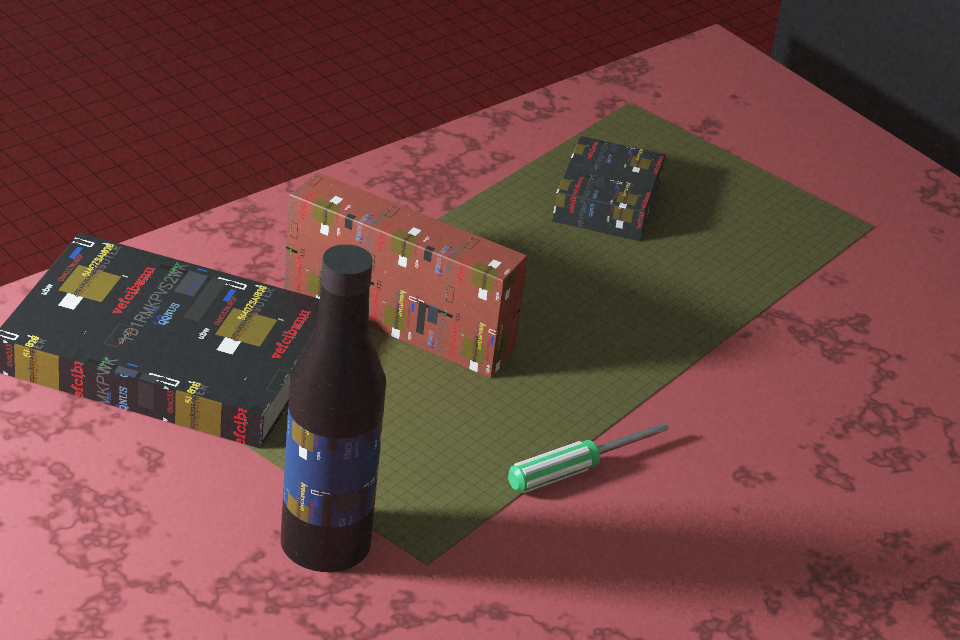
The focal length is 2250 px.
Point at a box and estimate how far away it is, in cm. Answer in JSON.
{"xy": [608, 188], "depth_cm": 179.4}
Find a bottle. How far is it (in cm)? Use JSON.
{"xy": [334, 424], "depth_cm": 138.4}
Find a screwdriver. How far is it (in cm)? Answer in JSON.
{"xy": [568, 460], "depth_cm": 154.4}
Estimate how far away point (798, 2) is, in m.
2.14
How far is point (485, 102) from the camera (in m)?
3.35
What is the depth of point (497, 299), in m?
1.59
